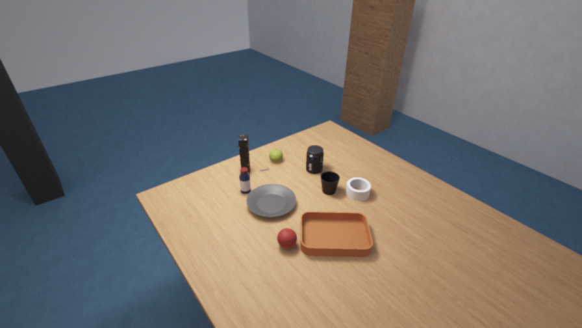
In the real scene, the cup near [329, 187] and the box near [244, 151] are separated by 0.40 meters, point to point.
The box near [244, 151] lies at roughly 1.42 meters from the camera.
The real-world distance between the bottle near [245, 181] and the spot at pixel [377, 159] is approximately 0.68 meters.
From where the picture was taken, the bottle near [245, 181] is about 1.34 meters away.
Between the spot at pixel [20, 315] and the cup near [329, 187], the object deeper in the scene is the spot at pixel [20, 315].
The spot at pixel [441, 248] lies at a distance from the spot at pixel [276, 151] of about 0.80 meters.
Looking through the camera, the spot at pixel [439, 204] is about 1.33 meters away.
